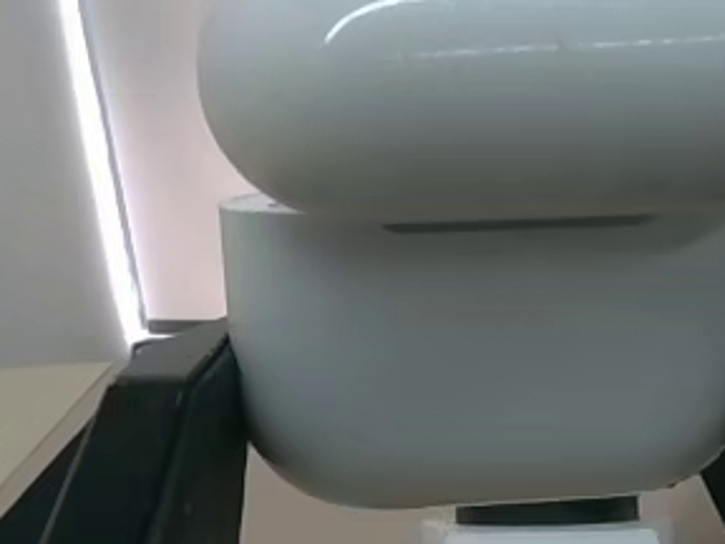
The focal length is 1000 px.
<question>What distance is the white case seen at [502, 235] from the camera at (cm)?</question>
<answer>about 8.5 cm</answer>
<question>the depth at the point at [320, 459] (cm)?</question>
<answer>about 9.3 cm</answer>
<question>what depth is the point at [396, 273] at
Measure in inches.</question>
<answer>about 3.4 in</answer>
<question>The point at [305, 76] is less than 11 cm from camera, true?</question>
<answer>yep</answer>
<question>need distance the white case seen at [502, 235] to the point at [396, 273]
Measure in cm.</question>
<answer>about 1.0 cm</answer>
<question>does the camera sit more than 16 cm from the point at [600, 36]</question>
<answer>nope</answer>
